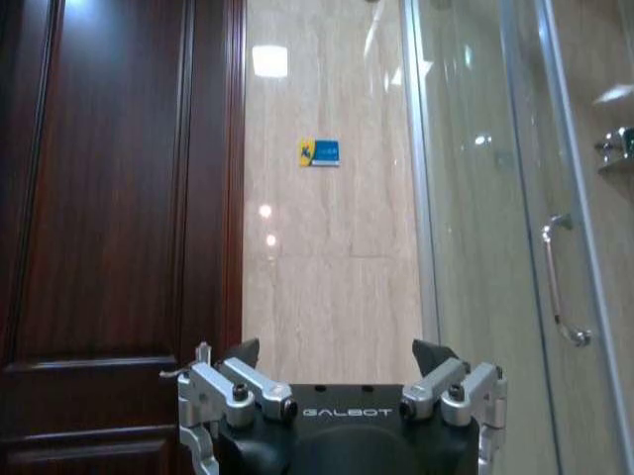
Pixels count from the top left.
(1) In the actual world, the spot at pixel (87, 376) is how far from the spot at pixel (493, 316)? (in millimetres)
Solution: 1028 millimetres.
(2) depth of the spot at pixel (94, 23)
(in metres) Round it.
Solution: 1.03 metres.
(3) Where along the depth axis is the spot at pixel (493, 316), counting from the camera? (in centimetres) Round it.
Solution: 71 centimetres.
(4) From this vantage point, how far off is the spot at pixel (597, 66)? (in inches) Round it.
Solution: 46 inches.
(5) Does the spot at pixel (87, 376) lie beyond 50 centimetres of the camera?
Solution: Yes.
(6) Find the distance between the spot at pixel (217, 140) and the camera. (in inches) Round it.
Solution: 40 inches.
